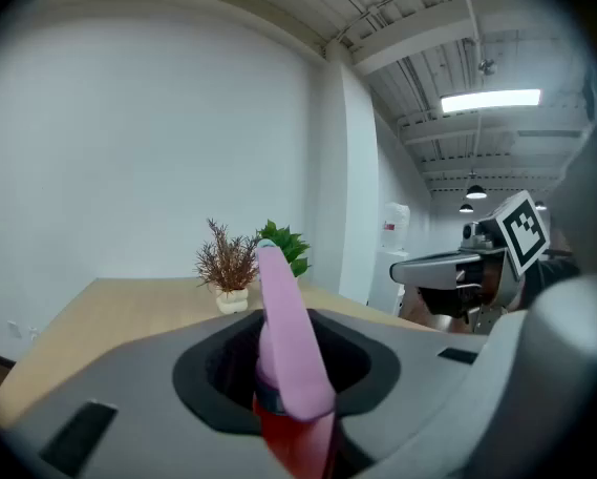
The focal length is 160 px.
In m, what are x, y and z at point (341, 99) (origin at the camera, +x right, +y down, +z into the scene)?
(0.391, -1.187, 1.056)

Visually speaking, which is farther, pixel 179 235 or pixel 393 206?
pixel 393 206

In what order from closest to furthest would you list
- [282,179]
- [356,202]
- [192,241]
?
[192,241] → [282,179] → [356,202]

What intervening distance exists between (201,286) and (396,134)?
146.56 inches

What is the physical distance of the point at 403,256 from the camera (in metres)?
1.510

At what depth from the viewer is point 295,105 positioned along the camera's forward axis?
100.6 cm

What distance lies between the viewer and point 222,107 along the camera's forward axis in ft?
2.248

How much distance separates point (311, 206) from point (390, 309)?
57.71 inches

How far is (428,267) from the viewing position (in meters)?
0.153

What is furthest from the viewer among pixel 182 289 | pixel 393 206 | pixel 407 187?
pixel 407 187

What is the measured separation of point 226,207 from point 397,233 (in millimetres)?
1667

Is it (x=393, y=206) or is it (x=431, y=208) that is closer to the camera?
(x=393, y=206)

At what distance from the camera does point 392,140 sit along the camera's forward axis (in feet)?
7.835

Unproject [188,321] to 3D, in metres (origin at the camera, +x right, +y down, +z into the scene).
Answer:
(-0.344, 0.268, 0.407)

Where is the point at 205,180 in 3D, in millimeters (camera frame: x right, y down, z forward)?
(-489, -311, 716)

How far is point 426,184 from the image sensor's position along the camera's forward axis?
4.220 m

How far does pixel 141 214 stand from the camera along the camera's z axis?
1.751ft

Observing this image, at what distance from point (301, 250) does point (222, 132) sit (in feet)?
2.565

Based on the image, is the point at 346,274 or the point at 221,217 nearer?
the point at 221,217

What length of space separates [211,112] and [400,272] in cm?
107.0

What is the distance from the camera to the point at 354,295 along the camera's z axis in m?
1.353

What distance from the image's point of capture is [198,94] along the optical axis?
57.5 centimetres

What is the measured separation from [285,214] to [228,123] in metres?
0.689
